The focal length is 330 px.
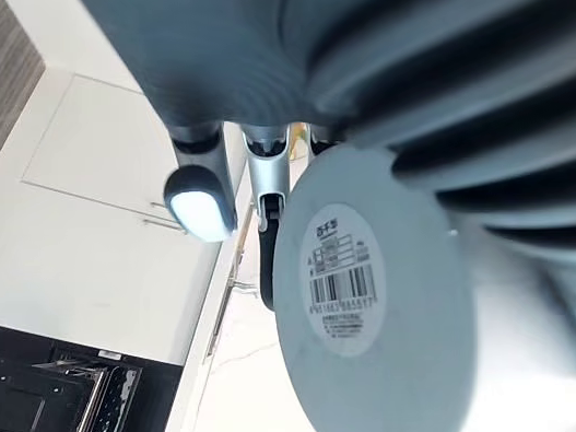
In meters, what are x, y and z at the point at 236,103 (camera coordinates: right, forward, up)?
(-0.012, 0.082, 0.027)

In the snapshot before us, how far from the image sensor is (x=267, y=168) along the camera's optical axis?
0.476ft

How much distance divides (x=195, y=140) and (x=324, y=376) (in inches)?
3.23

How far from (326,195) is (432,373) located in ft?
0.157

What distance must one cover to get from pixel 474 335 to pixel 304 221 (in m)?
0.057

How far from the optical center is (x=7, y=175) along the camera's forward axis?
1093mm

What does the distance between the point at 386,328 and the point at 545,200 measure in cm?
4.1

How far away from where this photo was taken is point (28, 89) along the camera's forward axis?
47.64 inches

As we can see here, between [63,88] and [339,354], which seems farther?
[63,88]

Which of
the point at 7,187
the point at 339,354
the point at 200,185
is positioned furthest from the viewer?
the point at 7,187

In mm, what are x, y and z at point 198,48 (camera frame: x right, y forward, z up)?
(-17, 66, 32)

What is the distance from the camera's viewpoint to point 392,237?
0.220 ft

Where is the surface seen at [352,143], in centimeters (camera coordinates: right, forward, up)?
(1.4, 7.2, 1.6)

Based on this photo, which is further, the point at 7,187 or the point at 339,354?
the point at 7,187

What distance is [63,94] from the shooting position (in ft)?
3.986

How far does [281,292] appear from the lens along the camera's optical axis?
11.4 centimetres

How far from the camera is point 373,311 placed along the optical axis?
0.249 feet

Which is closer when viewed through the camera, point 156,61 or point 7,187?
point 156,61

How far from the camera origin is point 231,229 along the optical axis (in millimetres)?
127

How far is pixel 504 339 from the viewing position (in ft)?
0.167

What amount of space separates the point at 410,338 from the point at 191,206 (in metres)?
0.078

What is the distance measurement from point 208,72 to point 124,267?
1.134 meters

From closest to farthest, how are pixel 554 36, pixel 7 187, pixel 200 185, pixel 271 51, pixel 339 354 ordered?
pixel 554 36 < pixel 271 51 < pixel 339 354 < pixel 200 185 < pixel 7 187
